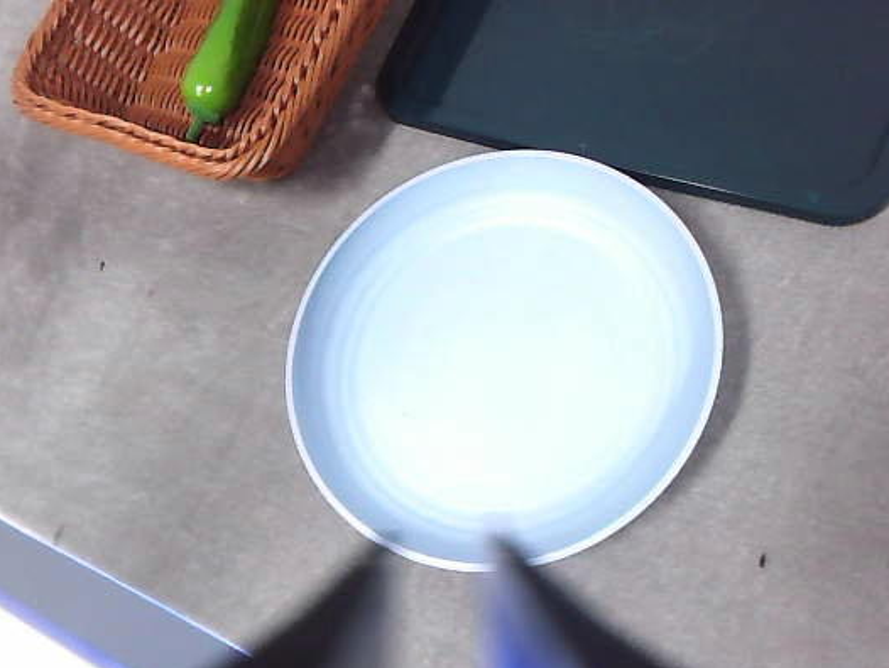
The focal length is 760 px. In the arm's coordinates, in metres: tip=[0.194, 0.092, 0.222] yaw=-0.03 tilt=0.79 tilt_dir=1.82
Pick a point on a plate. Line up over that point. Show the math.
Plate: at (506, 347)
Spot straight below the gripper: (577, 662)
Gap right in the image ≈ -0.025 m
Gap up in the image ≈ 0.142 m
Image right, in the arm's axes = (cos(yaw), sin(yaw)) = (cos(-0.03), sin(-0.03)) = (1.000, -0.030)
Image up, in the arm's axes = (-sin(yaw), cos(yaw)) = (0.030, 1.000)
Move = gap right × image right + gap up × image up = -0.025 × (1.000, -0.030) + 0.142 × (0.030, 1.000) = (-0.021, 0.143) m
Target = tip + move = (0.194, 0.092) + (-0.021, 0.143) = (0.173, 0.235) m
Length of the move = √((-0.021)² + 0.143²) = 0.145 m
Lined up before the move (within 0.02 m)? 0.145 ≥ 0.02, so no
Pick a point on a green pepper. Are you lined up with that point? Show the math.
Green pepper: at (217, 76)
Spot straight below the gripper: (577, 662)
Gap right in the image ≈ -0.178 m
Gap up in the image ≈ 0.307 m
Image right, in the arm's axes = (cos(yaw), sin(yaw)) = (cos(-0.03), sin(-0.03)) = (1.000, -0.030)
Image up, in the arm's axes = (-sin(yaw), cos(yaw)) = (0.030, 1.000)
Move = gap right × image right + gap up × image up = -0.178 × (1.000, -0.030) + 0.307 × (0.030, 1.000) = (-0.169, 0.312) m
Target = tip + move = (0.194, 0.092) + (-0.169, 0.312) = (0.025, 0.404) m
Length of the move = √((-0.169)² + 0.312²) = 0.355 m
Lined up (within 0.02 m)? 0.355 ≥ 0.02, so no
